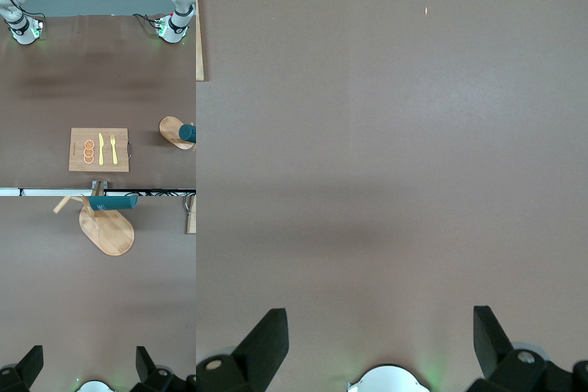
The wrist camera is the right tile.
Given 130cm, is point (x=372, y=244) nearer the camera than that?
yep
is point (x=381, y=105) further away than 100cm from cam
nope
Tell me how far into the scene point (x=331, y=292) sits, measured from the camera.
68.5cm
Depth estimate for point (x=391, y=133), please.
61.2cm
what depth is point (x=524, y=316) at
67.3cm
